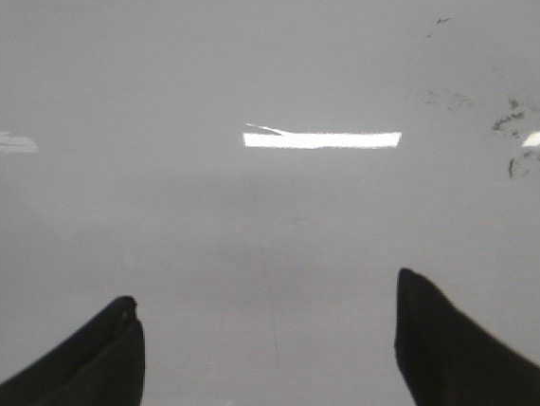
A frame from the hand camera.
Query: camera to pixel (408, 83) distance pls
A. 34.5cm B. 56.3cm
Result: A
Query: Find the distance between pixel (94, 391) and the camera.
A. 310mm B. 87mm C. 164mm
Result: B
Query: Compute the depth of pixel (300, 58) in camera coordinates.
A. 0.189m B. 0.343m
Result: B
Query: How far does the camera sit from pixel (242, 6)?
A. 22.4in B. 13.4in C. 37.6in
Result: B
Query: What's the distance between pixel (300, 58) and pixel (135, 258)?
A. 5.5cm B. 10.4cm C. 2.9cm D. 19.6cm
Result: D
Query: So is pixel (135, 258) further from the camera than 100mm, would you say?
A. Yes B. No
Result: A
